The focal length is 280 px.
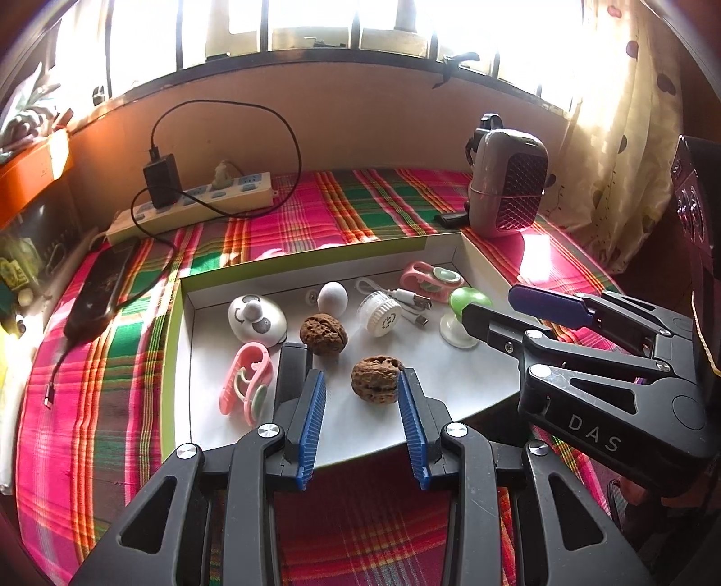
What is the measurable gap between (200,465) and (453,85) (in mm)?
567

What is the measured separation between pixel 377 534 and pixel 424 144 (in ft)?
1.774

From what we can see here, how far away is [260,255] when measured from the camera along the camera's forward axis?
0.251 metres

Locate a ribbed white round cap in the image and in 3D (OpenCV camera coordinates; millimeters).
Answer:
(380, 313), at (13, 5, 177)

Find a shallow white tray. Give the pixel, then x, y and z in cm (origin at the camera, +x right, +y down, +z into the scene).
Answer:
(478, 266), at (10.0, -3.4, 22.0)

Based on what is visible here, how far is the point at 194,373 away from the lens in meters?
0.161

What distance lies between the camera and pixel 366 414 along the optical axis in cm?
15.6

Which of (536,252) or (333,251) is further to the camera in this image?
(536,252)

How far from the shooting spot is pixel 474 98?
0.378m

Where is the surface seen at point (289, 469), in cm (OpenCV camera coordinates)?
(-2.0, 4.6, 6.7)

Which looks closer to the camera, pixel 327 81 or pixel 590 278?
pixel 590 278

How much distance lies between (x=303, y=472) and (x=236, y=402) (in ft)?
0.317

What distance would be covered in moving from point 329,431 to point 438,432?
8.7cm

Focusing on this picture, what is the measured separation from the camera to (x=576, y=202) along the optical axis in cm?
51.0

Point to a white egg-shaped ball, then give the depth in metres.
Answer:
(332, 296), 0.188 metres

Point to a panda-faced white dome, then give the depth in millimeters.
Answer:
(256, 318), 172 millimeters

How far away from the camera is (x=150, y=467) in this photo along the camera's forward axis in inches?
4.45

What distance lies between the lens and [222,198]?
30.0 centimetres

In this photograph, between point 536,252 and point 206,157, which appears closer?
point 536,252

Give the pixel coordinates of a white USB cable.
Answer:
(408, 302)

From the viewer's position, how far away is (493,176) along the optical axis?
24.4 cm

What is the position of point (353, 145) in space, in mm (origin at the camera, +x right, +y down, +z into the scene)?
(-12, -272, 414)

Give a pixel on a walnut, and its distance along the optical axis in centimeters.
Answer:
[375,384], 14.5 centimeters
